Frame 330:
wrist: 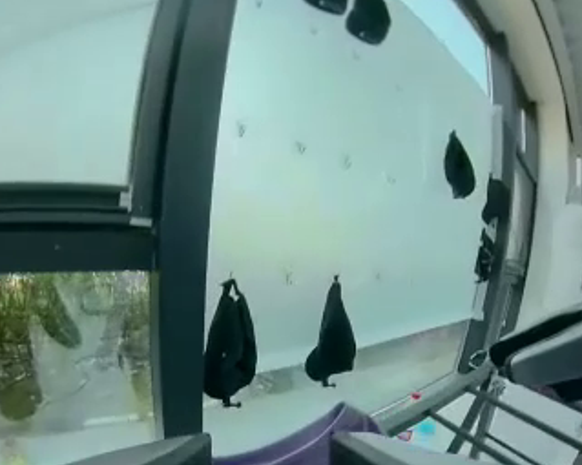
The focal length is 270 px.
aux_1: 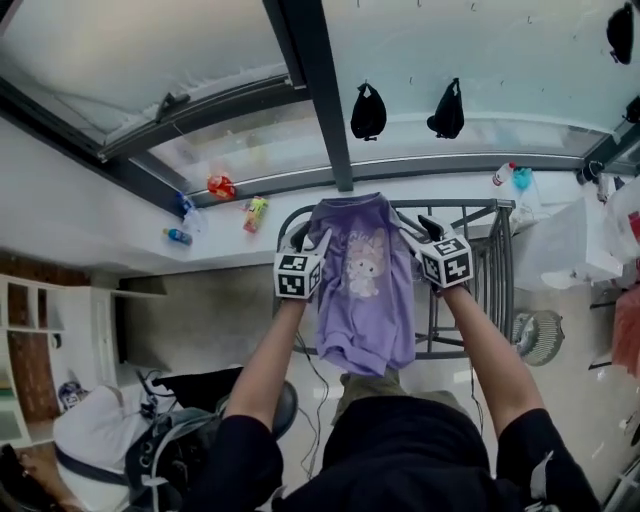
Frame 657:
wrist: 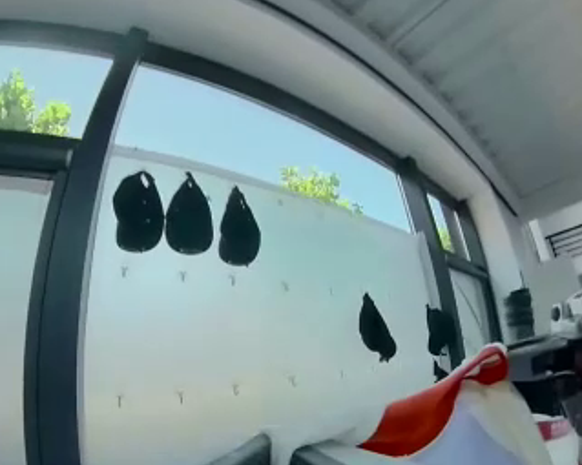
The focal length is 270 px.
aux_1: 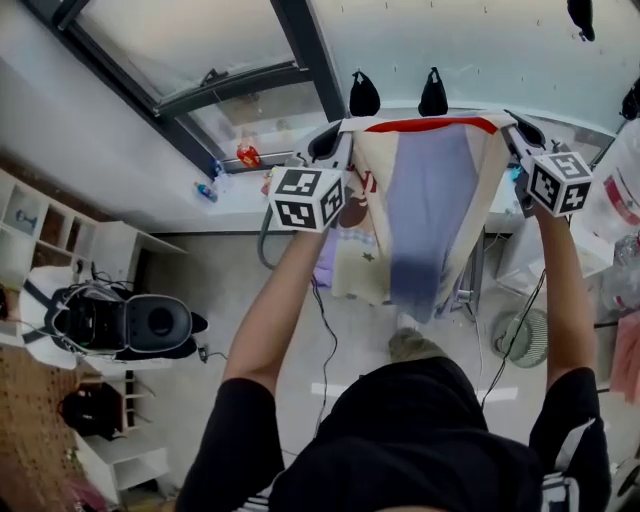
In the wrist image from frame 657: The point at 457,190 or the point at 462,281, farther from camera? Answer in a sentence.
The point at 457,190 lies farther out.
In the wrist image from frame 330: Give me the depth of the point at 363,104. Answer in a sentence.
That's 770 mm.
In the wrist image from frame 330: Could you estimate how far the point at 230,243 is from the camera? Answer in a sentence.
It's roughly 555 mm from the lens.
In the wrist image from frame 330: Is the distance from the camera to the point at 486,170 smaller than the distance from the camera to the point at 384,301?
No
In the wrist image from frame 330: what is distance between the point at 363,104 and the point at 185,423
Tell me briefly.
About 885 mm.
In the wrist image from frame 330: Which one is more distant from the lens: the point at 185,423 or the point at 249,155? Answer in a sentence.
The point at 249,155 is the farther one.
